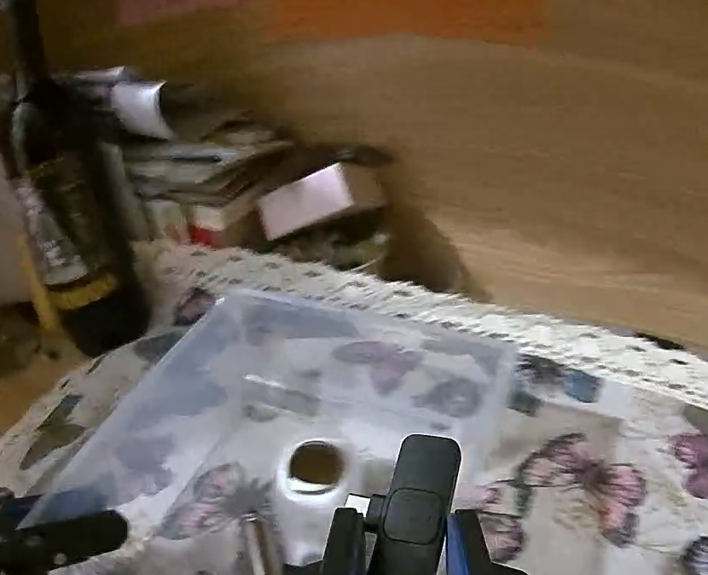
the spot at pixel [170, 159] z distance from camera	0.371 meters
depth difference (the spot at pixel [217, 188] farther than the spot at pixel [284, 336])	0.066 meters
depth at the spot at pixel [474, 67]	0.353 meters
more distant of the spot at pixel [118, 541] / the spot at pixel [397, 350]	the spot at pixel [397, 350]
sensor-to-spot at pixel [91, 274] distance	0.358 meters
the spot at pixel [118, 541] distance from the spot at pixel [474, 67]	0.362 meters
